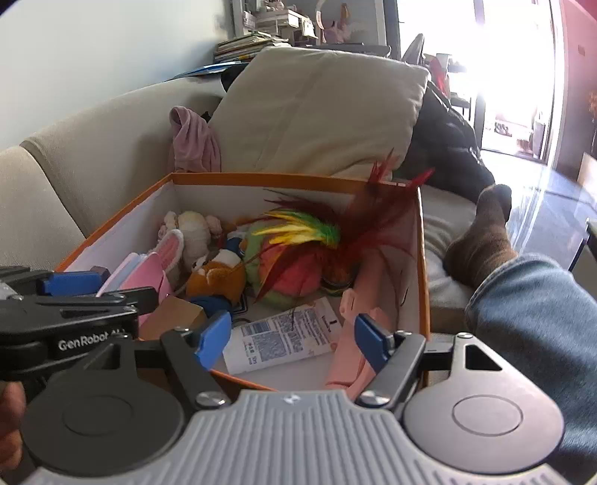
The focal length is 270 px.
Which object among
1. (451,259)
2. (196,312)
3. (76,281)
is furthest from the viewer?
(451,259)

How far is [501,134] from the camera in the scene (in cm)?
209.9

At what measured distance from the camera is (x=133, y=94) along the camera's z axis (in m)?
0.481

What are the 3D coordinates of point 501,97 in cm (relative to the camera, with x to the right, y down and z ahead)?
(195.3, -144.4, 181.3)

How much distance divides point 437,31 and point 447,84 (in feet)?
2.773

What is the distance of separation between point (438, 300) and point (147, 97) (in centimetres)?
68.9

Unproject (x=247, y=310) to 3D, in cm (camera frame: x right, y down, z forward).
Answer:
(-5.0, 6.2, 27.7)

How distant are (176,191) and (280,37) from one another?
49.98 inches

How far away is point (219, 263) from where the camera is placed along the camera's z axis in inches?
10.15

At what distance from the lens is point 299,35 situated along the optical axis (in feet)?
3.898

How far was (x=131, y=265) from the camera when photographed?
203 millimetres

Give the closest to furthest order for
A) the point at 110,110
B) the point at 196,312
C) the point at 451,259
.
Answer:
the point at 196,312, the point at 451,259, the point at 110,110

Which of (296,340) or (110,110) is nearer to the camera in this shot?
(296,340)

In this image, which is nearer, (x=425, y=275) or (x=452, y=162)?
(x=425, y=275)

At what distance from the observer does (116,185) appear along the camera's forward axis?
41.9 cm

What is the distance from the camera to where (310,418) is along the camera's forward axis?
0.050 meters

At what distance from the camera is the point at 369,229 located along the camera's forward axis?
24.1 centimetres

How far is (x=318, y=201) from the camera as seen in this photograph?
0.921 ft

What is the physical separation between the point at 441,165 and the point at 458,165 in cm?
4.0

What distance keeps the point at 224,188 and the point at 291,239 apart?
0.439ft

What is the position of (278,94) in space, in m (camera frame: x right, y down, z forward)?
(-0.036, -0.314, 0.501)

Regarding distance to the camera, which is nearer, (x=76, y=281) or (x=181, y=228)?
(x=76, y=281)

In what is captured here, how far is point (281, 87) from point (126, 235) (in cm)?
42.9
